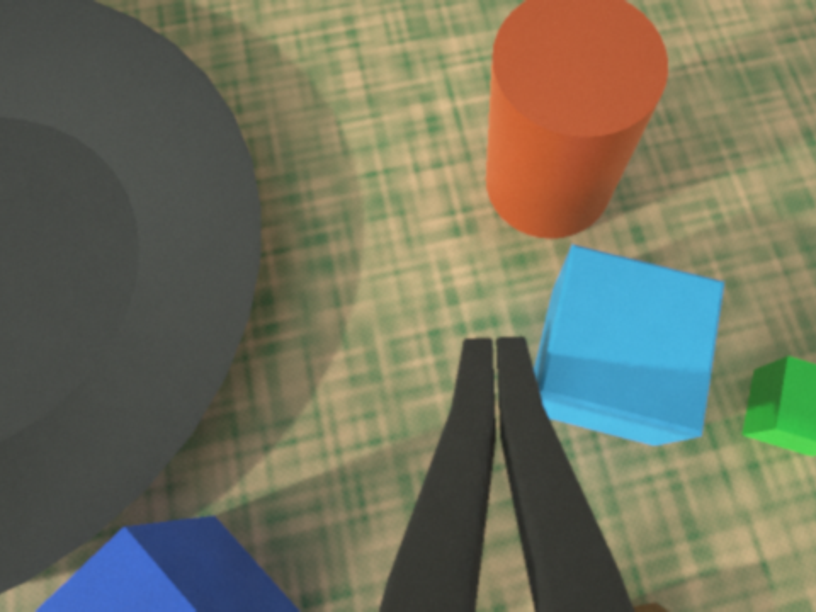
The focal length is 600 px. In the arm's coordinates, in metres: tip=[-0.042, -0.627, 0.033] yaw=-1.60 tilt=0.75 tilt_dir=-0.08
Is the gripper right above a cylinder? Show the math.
Cylinder: at (568, 109)
Where the gripper would land if lowered vertically: (490, 375)
Error right in the picture: about 0.019 m
Error up in the picture: about 0.055 m
Picture right, in the arm's axes = (cos(yaw), sin(yaw)) = (cos(-1.60), sin(-1.60)) = (-0.029, -1.000)
Picture up, in the arm's axes = (-sin(yaw), cos(yaw)) = (1.000, -0.029)
Move = error right * picture right + error up * picture up = 0.019 * (-0.029, -1.000) + 0.055 * (1.000, -0.029) = (0.054, -0.021) m
New position = tip + move = (-0.042, -0.627) + (0.054, -0.021) = (0.012, -0.648) m
Distance to move = sqrt(0.054^2 + (-0.021)^2) = 0.058 m
Lined up (within 0.02 m)? 0.058 >= 0.02, so no
